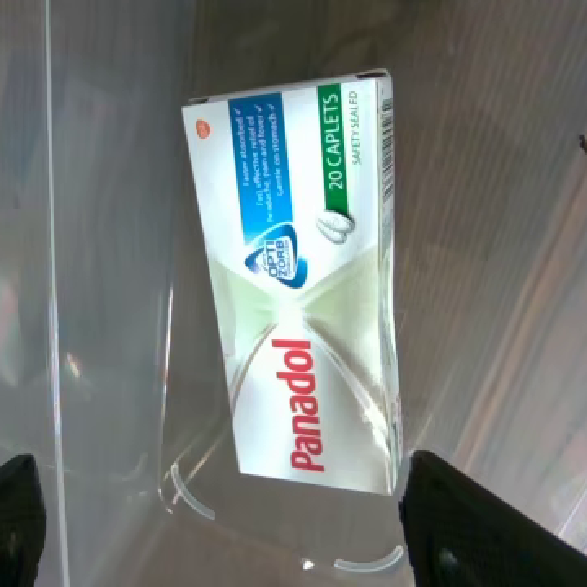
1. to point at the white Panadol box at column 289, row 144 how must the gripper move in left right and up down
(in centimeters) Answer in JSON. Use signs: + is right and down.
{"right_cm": 1.6, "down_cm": -4.8}
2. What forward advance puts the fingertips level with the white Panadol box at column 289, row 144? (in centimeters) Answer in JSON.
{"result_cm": 6.1}
